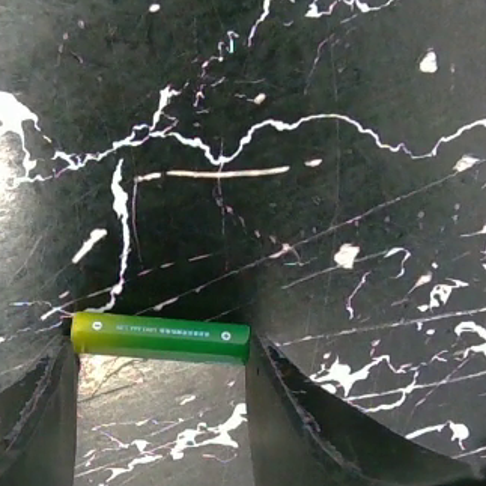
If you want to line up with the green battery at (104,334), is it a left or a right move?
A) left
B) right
A
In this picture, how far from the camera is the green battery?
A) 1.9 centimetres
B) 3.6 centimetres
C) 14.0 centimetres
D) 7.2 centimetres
C
